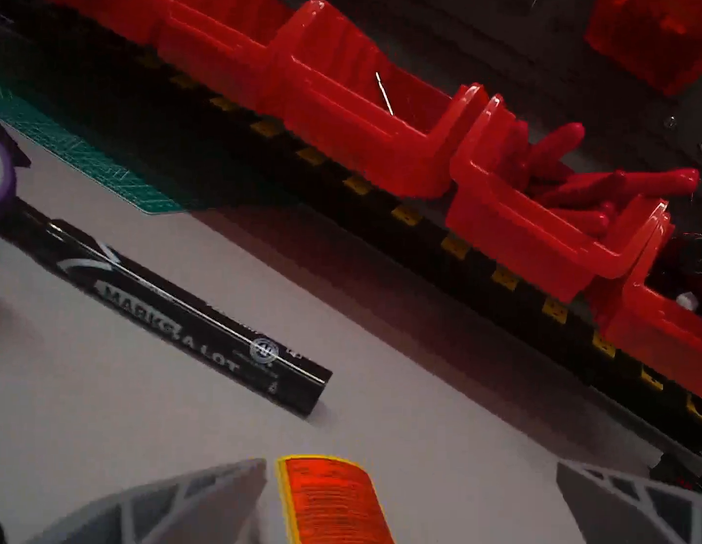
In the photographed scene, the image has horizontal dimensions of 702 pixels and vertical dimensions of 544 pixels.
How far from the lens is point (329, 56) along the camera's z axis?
293 mm

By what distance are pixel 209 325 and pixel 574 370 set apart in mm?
413

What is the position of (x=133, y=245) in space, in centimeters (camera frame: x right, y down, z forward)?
(-11.2, -1.5, 24.9)

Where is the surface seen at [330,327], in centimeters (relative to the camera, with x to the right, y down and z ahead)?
(-1.3, 3.1, 27.7)

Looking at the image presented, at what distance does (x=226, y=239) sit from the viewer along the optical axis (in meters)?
0.325

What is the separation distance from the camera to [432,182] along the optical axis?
0.876ft

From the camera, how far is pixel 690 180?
22.3 centimetres

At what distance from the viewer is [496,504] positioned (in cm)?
18.9

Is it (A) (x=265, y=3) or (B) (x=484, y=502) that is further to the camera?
(A) (x=265, y=3)

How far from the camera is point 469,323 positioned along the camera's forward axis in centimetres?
44.0

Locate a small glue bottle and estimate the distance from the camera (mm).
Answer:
(334, 537), 106 mm

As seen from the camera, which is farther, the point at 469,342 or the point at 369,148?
the point at 469,342

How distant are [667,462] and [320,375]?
289mm

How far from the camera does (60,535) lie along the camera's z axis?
6.7 cm

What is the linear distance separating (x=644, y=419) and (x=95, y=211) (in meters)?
0.523

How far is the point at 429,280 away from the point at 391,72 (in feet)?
0.700

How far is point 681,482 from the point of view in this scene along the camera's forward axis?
281 millimetres

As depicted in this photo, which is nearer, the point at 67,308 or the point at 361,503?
the point at 361,503
